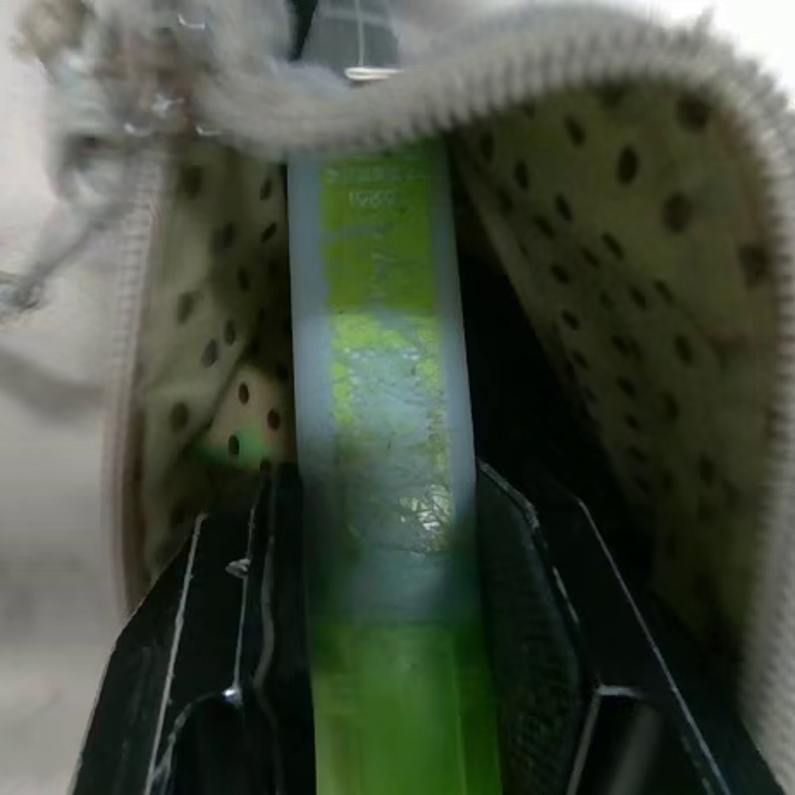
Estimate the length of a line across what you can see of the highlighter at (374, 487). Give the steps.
Physical size ≈ 2.1 cm
Edges: (303, 491), (473, 483)
Size in pixels = √((473 − 303)² + (491 − 483)²) = 170 px
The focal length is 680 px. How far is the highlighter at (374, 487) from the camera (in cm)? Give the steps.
Distance from the camera = focal length × physical size ÷ size in pixels = 680 × 2.1 ÷ 170 = 8.4 cm
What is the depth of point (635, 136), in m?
0.061
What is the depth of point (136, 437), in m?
0.090
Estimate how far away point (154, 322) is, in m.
0.086
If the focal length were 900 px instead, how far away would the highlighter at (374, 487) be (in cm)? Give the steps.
Distance from the camera = focal length × physical size ÷ size in pixels = 900 × 2.1 ÷ 170 = 11.1 cm
